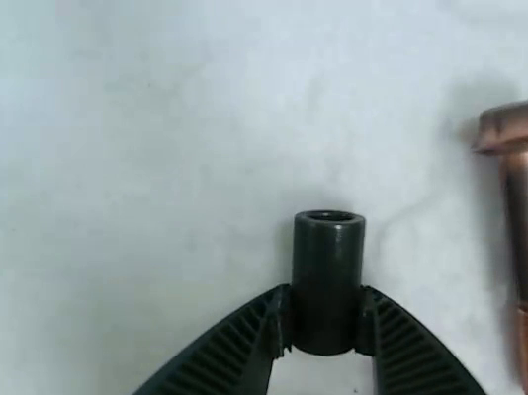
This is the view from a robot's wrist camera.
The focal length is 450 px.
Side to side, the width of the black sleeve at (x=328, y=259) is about 0.019 m.
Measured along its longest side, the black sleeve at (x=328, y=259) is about 0.041 m.
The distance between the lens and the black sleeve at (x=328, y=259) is 0.119 m.
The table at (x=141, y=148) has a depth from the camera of 0.133 m.
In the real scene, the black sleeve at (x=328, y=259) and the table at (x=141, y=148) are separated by 0.065 m, point to point.
